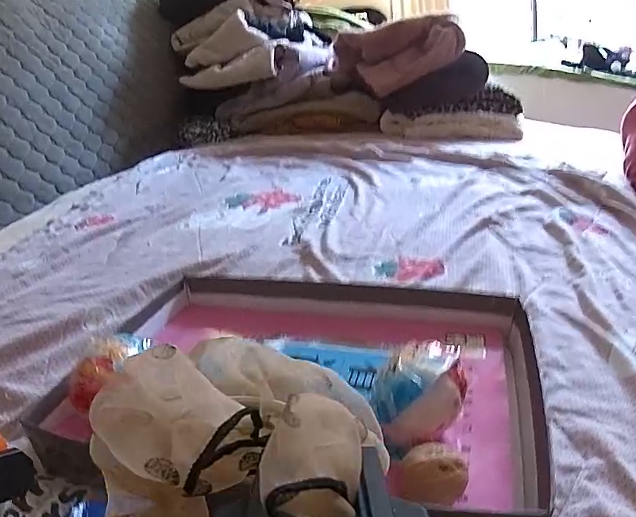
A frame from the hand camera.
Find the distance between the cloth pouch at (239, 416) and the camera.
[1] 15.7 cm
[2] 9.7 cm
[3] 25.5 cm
[2] 9.7 cm

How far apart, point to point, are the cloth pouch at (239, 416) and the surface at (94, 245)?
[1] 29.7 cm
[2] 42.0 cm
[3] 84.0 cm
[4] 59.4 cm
[4] 59.4 cm

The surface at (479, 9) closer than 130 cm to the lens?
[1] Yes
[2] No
[2] No

